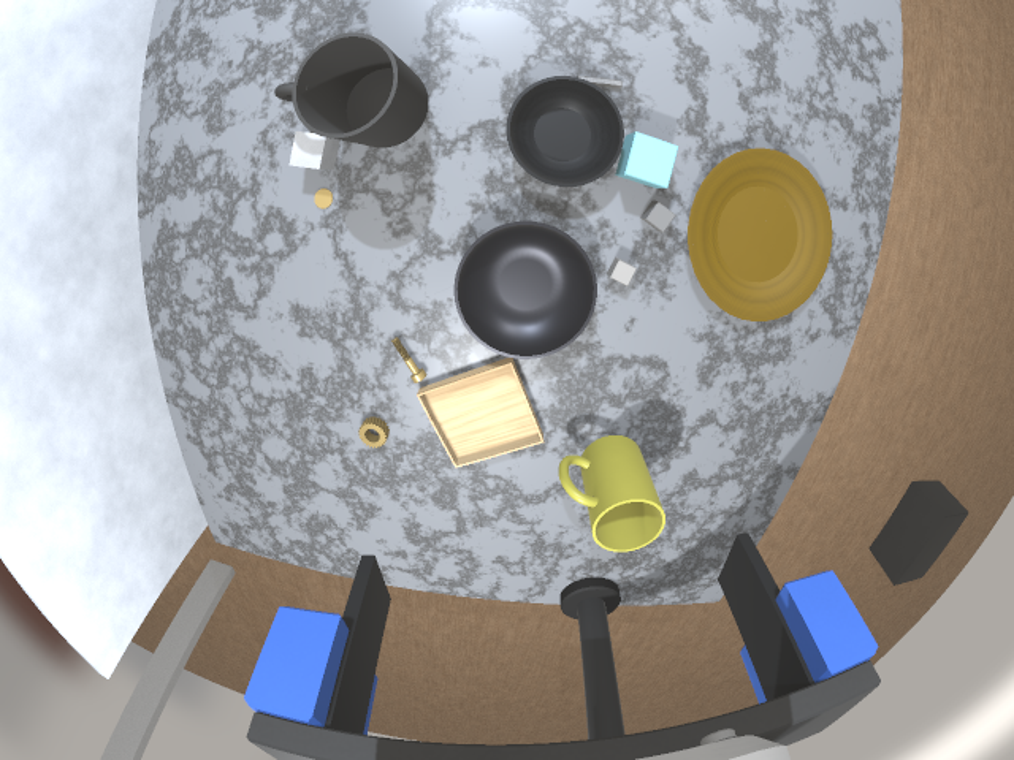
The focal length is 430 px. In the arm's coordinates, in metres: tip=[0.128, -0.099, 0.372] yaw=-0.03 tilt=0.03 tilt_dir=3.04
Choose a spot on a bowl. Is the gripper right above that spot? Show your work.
Bowl: at (525, 290)
Spot straight below the gripper: (531, 275)
Error right in the picture ≈ -0.006 m
Error up in the picture ≈ -0.015 m
Picture right, in the arm's axes = (cos(yaw), sin(yaw)) = (cos(-0.03), sin(-0.03)) = (1.000, -0.030)
Picture up, in the arm's axes = (-sin(yaw), cos(yaw)) = (0.030, 1.000)
Move = error right × picture right + error up × picture up = -0.006 × (1.000, -0.030) + (-0.015) × (0.030, 1.000) = (-0.006, -0.015) m
New position = tip + move = (0.128, -0.099) + (-0.006, -0.015) = (0.122, -0.114) m
Length of the move = √((-0.006)² + (-0.015)²) = 0.016 m
Lined up (within 0.02 m)? 0.016 < 0.02, so yes
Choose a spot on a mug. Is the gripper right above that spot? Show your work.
Mug: at (612, 486)
Spot straight below the gripper: (531, 275)
Error right in the picture ≈ 0.072 m
Error up in the picture ≈ -0.179 m
Picture right, in the arm's axes = (cos(yaw), sin(yaw)) = (cos(-0.03), sin(-0.03)) = (1.000, -0.030)
Picture up, in the arm's axes = (-sin(yaw), cos(yaw)) = (0.030, 1.000)
Move = error right × picture right + error up × picture up = 0.072 × (1.000, -0.030) + (-0.179) × (0.030, 1.000) = (0.067, -0.181) m
New position = tip + move = (0.128, -0.099) + (0.067, -0.181) = (0.195, -0.280) m
Length of the move = √(0.067² + (-0.181)²) = 0.193 m
Lined up (within 0.02 m)? 0.193 ≥ 0.02, so no
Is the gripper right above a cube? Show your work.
Cube: at (621, 271)
Spot straight below the gripper: (531, 275)
Error right in the picture ≈ 0.079 m
Error up in the picture ≈ 0.006 m
Picture right, in the arm's axes = (cos(yaw), sin(yaw)) = (cos(-0.03), sin(-0.03)) = (1.000, -0.030)
Picture up, in the arm's axes = (-sin(yaw), cos(yaw)) = (0.030, 1.000)
Move = error right × picture right + error up × picture up = 0.079 × (1.000, -0.030) + 0.006 × (0.030, 1.000) = (0.079, 0.004) m
New position = tip + move = (0.128, -0.099) + (0.079, 0.004) = (0.207, -0.095) m
Length of the move = √(0.079² + 0.004²) = 0.079 m
Lined up (within 0.02 m)? 0.079 ≥ 0.02, so no
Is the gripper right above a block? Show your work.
Block: at (647, 160)
Spot straight below the gripper: (531, 275)
Error right in the picture ≈ 0.094 m
Error up in the picture ≈ 0.103 m
Picture right, in the arm's axes = (cos(yaw), sin(yaw)) = (cos(-0.03), sin(-0.03)) = (1.000, -0.030)
Picture up, in the arm's axes = (-sin(yaw), cos(yaw)) = (0.030, 1.000)
Move = error right × picture right + error up × picture up = 0.094 × (1.000, -0.030) + 0.103 × (0.030, 1.000) = (0.097, 0.100) m
New position = tip + move = (0.128, -0.099) + (0.097, 0.100) = (0.225, 0.001) m
Length of the move = √(0.097² + 0.100²) = 0.139 m
Lined up (within 0.02 m)? 0.139 ≥ 0.02, so no
